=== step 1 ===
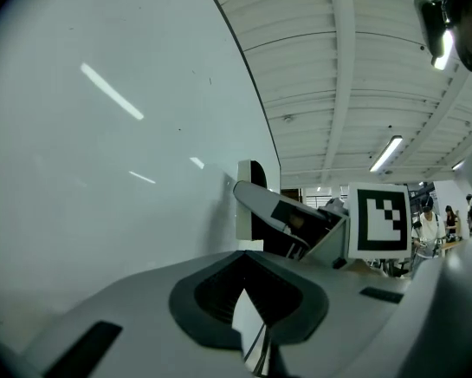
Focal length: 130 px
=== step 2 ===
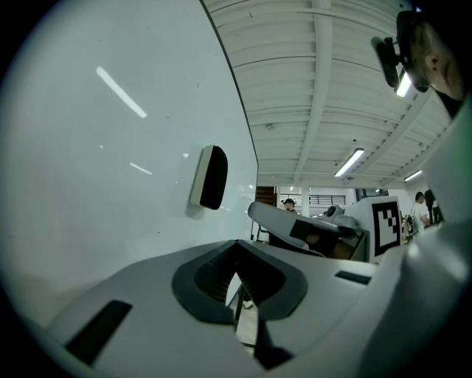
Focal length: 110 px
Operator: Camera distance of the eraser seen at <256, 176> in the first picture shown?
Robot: 18.4cm.
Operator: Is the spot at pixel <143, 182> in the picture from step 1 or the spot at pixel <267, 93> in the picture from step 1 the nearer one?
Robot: The spot at pixel <143, 182> in the picture from step 1.
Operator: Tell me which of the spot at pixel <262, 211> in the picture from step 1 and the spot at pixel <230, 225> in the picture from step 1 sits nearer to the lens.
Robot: The spot at pixel <262, 211> in the picture from step 1.
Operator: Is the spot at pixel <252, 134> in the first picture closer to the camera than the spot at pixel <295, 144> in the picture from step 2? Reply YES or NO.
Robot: YES.
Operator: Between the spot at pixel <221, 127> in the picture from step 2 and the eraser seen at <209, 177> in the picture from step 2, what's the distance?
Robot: 16.1cm.
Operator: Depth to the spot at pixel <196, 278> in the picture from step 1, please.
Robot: 6.4cm.
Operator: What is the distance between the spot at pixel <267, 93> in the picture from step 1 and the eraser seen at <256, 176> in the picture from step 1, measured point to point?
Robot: 169.8cm.
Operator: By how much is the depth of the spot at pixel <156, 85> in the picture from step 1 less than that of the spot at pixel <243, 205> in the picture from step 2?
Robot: 39.8cm.
